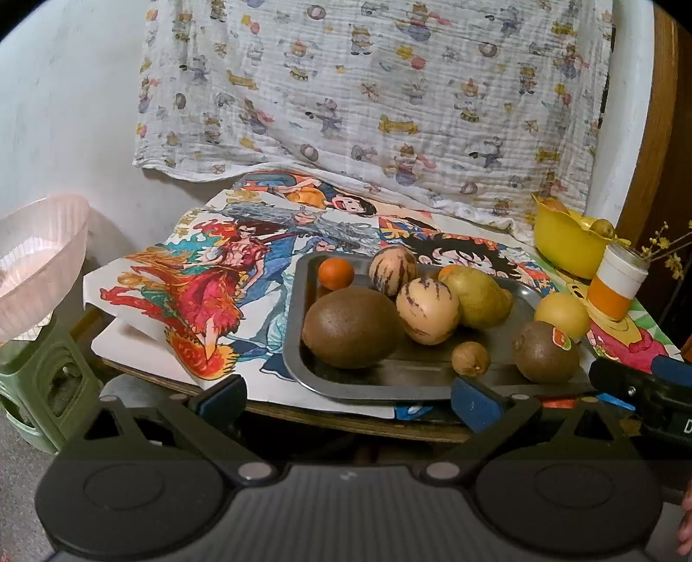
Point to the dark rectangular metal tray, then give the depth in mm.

(299,303), 249 mm

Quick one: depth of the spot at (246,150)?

557 mm

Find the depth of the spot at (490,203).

581 mm

